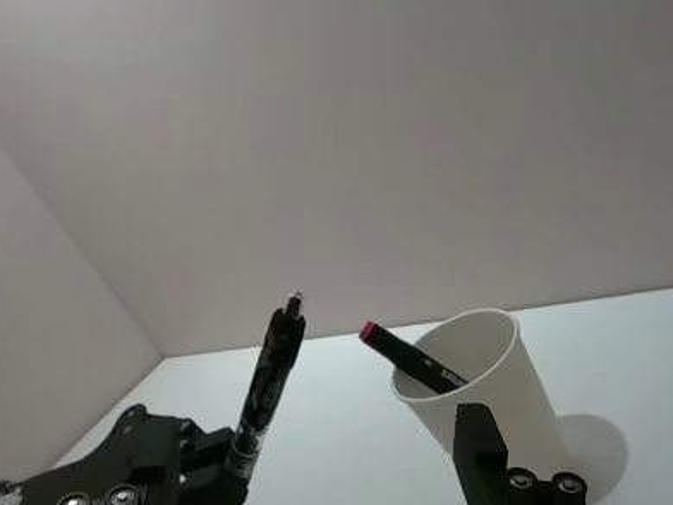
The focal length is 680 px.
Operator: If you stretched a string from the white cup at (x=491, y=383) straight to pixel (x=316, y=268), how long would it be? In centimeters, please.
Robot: 37.2 cm.
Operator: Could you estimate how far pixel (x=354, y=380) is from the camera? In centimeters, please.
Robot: 69.5 cm.
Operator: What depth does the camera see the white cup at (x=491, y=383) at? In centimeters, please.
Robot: 41.3 cm.
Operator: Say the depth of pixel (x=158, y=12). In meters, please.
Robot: 0.656 m.
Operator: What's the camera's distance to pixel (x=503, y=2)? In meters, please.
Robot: 0.491 m.
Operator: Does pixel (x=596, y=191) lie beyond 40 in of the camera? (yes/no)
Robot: No.
